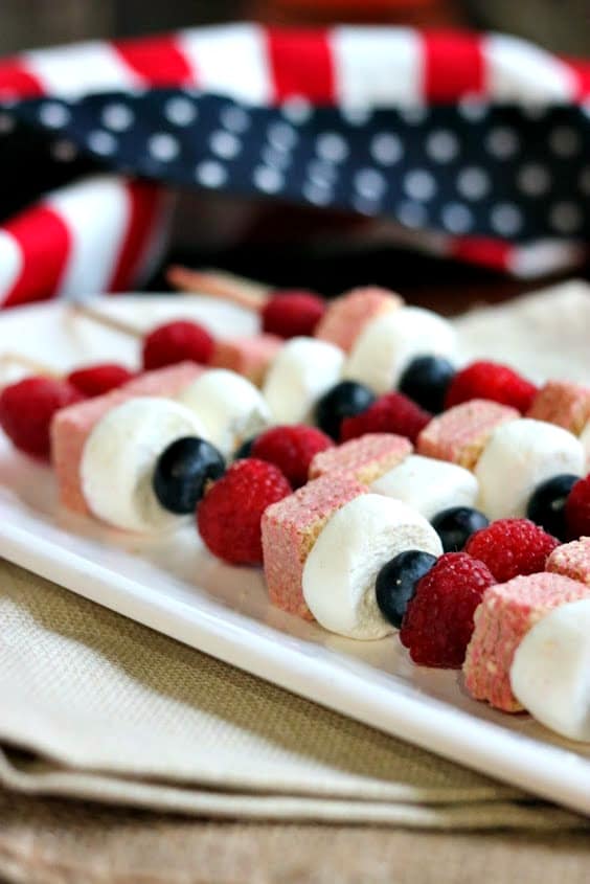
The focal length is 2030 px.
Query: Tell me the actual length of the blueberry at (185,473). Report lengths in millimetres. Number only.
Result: 15
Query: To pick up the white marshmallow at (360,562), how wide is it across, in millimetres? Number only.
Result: 26
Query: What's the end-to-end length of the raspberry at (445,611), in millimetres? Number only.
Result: 20
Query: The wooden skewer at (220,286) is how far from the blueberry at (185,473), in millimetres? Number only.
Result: 118
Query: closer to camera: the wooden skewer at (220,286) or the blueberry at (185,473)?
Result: blueberry
